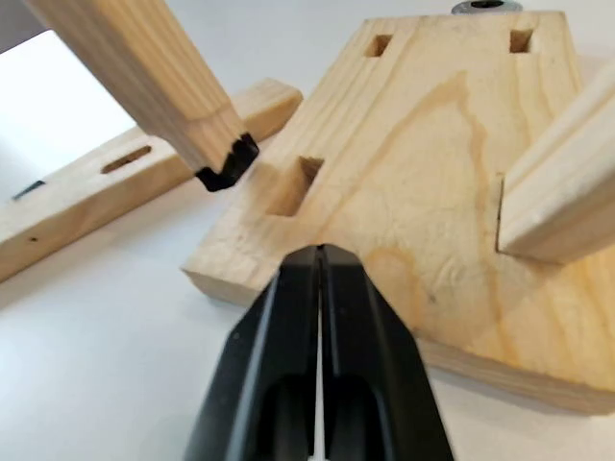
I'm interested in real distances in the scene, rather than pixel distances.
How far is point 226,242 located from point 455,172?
0.094m

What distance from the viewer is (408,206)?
109 mm

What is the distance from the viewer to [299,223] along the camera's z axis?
11.3 centimetres

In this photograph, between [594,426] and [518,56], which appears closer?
[594,426]

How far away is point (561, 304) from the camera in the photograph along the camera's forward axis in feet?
0.268

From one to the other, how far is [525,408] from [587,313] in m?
0.034

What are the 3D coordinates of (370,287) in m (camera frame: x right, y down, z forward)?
(0.014, 0.011, 0.071)

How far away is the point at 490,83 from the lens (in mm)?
141

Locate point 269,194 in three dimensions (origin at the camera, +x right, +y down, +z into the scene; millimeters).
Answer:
(-19, -22, 131)

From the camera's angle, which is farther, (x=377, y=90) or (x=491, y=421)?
(x=377, y=90)

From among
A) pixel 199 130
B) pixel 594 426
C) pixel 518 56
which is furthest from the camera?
pixel 518 56

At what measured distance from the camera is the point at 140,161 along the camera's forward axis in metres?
0.179

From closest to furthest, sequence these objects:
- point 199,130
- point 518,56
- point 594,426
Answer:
1. point 594,426
2. point 199,130
3. point 518,56

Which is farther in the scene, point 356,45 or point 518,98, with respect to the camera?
point 356,45

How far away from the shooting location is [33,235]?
160 mm

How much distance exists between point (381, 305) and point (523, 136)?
0.104 meters

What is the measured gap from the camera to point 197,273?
11.3cm

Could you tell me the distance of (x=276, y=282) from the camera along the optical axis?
2.82 inches

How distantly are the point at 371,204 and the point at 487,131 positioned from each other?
0.062 m

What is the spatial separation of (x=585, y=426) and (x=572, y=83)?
0.464 ft

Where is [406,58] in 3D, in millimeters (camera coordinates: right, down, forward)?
(54, -106, 166)

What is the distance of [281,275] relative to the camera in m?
0.074

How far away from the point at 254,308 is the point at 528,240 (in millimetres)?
79
